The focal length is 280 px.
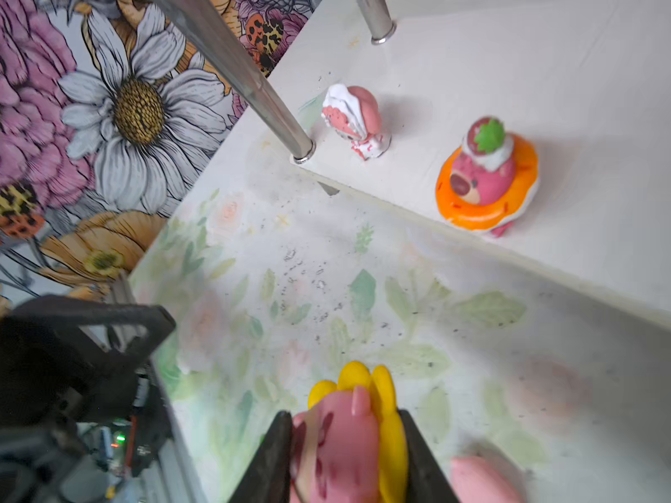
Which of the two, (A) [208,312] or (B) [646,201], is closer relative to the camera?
(B) [646,201]

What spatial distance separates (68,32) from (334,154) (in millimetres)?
495

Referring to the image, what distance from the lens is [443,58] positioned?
27.0 cm

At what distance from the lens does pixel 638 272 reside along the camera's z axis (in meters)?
0.135

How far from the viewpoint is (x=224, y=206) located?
1.663 feet

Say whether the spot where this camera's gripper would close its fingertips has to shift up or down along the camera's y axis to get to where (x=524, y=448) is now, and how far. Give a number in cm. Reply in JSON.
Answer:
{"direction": "down", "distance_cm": 6.7}

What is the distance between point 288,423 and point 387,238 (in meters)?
0.235

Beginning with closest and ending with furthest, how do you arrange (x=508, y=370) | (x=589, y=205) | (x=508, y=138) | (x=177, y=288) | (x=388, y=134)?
(x=508, y=138) < (x=589, y=205) < (x=508, y=370) < (x=388, y=134) < (x=177, y=288)

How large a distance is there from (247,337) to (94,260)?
1.502 feet

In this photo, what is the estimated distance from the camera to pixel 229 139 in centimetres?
60.1

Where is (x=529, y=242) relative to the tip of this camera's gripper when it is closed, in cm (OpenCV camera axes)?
(11.4, -6.0, 7.4)

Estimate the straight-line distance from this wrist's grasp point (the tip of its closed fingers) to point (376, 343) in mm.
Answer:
173

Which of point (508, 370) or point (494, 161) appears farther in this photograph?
point (508, 370)

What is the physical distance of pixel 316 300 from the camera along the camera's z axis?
1.033ft

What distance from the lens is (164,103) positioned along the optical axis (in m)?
0.567

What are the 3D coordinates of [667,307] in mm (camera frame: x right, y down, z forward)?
(153, 24, 124)

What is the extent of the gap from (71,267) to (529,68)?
770 millimetres

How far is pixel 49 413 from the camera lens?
6.16 inches

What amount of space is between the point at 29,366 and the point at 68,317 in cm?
4.1

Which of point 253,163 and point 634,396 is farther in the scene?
point 253,163

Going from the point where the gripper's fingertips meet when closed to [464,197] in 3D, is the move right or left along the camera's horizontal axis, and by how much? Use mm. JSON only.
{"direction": "right", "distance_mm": 70}

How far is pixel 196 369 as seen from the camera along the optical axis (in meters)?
0.375

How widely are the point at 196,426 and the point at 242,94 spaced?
0.347 metres

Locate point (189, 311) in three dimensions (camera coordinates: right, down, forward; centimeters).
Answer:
(-22.3, 8.7, 43.5)

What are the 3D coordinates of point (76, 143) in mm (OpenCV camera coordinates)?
(-449, -174, 511)

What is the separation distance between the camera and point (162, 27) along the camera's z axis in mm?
527

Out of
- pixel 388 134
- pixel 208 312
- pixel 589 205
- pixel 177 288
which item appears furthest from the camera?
pixel 177 288
